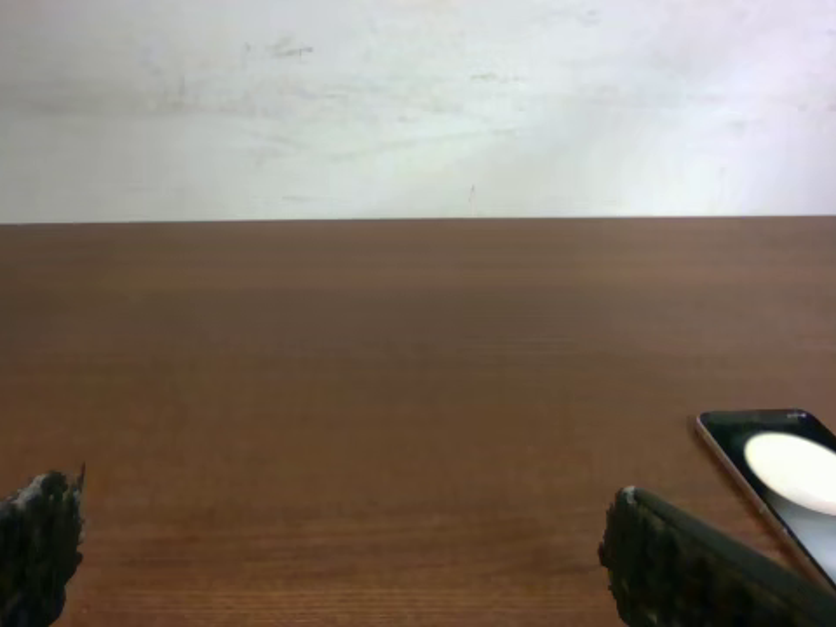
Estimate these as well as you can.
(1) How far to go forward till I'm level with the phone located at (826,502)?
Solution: 14.8 cm
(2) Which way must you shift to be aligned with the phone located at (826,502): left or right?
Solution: right
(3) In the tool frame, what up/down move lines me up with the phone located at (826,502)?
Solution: down by 14.3 cm
